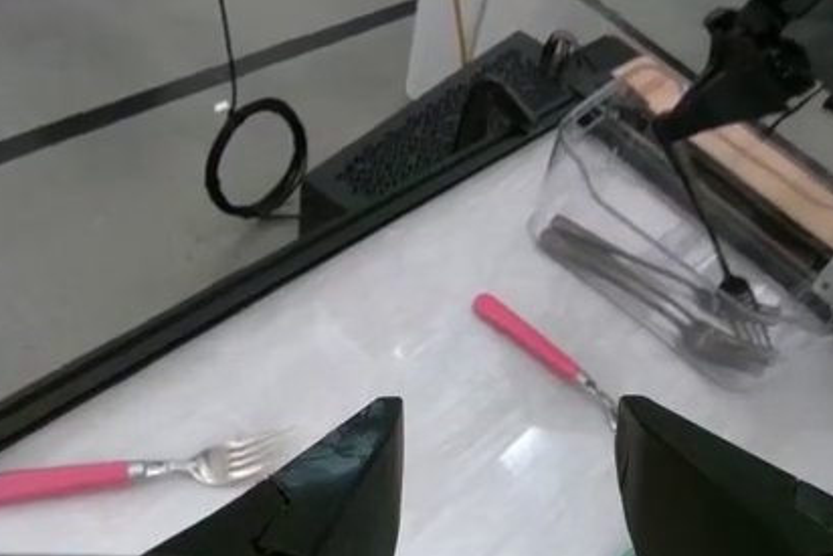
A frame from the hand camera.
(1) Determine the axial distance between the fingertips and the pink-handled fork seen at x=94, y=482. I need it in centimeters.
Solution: 22.0
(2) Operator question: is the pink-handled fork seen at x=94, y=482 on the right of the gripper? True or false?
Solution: false
